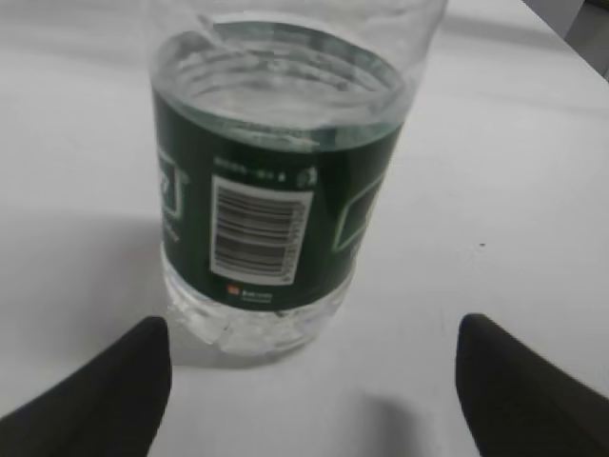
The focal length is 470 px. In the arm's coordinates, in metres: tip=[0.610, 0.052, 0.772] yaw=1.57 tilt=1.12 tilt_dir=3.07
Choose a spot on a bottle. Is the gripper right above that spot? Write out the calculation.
Bottle: at (284, 180)
Where the gripper would land: (306, 374)
Gap right in the image ≈ -0.014 m
Gap up in the image ≈ 0.014 m
Image right, in the arm's axes = (cos(yaw), sin(yaw)) = (cos(1.57), sin(1.57)) = (0.001, 1.000)
Image up, in the arm's axes = (-sin(yaw), cos(yaw)) = (-1.000, 0.001)
Move = gap right × image right + gap up × image up = -0.014 × (0.001, 1.000) + 0.014 × (-1.000, 0.001) = (-0.014, -0.014) m
Target = tip + move = (0.610, 0.052) + (-0.014, -0.014) = (0.596, 0.038) m
Distance to move = √((-0.014)² + (-0.014)²) = 0.01980 m
Lined up (within 0.02 m)? 0.01980 < 0.02, so yes
